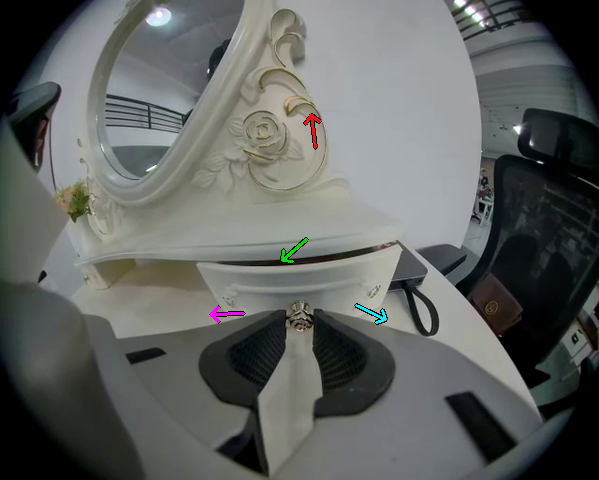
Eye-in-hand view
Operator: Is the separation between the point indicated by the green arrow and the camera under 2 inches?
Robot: no
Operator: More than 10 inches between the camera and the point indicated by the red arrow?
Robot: no
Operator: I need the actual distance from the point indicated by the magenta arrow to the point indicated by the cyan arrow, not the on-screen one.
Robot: 7.5 inches
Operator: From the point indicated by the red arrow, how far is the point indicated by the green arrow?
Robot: 7.5 inches
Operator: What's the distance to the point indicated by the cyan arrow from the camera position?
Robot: 4.6 inches
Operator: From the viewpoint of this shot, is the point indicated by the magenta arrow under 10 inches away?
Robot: yes
